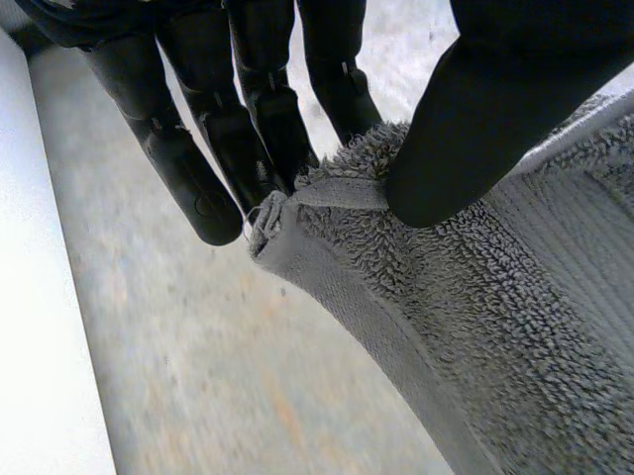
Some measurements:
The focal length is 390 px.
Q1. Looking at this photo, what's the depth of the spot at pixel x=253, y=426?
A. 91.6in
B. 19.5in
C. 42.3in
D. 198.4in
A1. B.

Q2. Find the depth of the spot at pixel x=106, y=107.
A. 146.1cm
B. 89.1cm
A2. B.

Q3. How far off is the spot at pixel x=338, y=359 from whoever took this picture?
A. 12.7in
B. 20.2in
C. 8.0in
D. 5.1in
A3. B.

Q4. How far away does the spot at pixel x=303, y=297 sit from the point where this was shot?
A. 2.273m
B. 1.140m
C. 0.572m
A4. C.

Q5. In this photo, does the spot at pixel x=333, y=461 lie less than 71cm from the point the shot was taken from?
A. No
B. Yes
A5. B.

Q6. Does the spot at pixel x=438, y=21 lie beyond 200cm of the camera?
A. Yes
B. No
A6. B.

